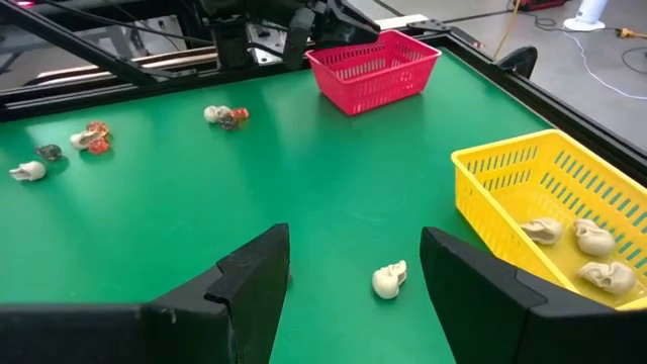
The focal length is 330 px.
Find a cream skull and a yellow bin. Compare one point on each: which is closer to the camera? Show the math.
Cream skull: at (389, 276), depth ≈ 24.5 cm
Yellow bin: at (531, 176), depth ≈ 32.0 cm
Compare the depths: 24.5 < 32.0
Answer: cream skull
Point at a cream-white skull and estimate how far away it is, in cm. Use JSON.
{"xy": [612, 276], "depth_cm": 23.0}
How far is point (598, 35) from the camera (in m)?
2.61
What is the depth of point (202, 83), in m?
0.52
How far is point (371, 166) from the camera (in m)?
0.36
